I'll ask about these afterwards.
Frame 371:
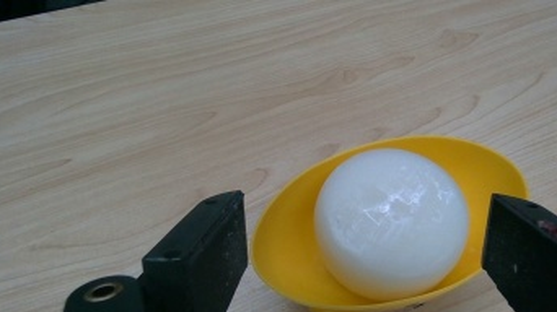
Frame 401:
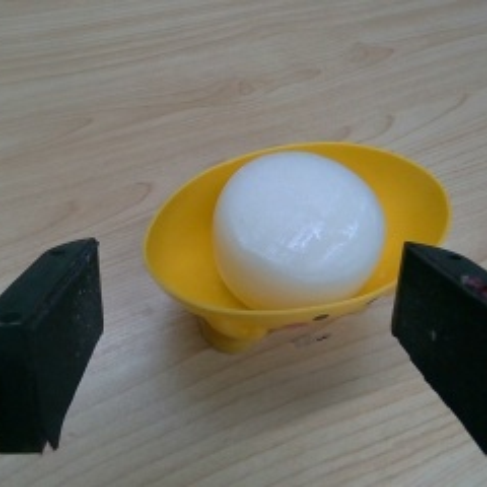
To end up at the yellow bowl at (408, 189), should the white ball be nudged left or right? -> right
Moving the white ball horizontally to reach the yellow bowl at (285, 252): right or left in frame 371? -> left
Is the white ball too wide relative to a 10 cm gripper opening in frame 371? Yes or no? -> No.
